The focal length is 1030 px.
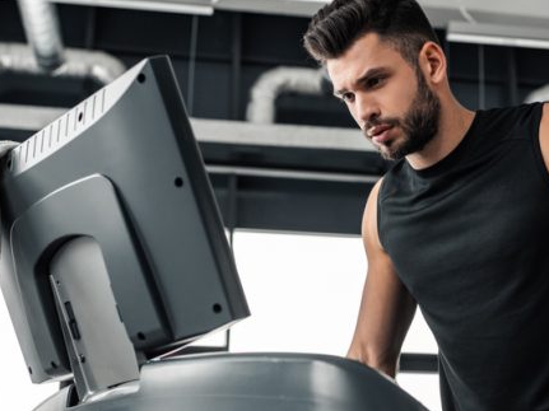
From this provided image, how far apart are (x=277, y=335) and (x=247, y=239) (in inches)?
18.5

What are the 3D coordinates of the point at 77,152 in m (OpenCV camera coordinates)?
(-0.18, -0.05, 0.94)

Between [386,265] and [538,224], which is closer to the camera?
[538,224]

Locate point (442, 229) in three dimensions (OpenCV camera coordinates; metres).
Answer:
(0.22, 0.03, 1.34)

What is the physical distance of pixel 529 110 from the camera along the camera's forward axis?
1326 millimetres

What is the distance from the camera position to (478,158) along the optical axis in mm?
1323

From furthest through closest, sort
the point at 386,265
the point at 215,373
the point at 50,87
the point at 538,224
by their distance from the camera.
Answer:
the point at 50,87 > the point at 386,265 > the point at 538,224 > the point at 215,373

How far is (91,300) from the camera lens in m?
0.95

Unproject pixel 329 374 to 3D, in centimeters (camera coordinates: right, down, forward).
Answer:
(3, 10, 63)

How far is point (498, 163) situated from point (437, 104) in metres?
0.13

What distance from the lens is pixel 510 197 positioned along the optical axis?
4.16 ft

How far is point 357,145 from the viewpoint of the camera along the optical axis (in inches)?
180

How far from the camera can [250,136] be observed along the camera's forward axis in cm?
453

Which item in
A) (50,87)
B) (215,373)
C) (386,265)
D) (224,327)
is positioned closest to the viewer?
(215,373)

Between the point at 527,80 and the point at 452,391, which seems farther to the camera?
the point at 527,80

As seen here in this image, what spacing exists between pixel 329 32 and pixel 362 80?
74 mm

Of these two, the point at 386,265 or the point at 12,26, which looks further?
the point at 12,26

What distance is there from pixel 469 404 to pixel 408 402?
70cm

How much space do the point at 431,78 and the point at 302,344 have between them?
10.9 feet

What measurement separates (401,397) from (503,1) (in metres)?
4.48

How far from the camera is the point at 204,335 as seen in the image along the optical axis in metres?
0.88

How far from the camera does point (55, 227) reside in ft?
3.15

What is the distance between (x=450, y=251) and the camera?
1.31 m
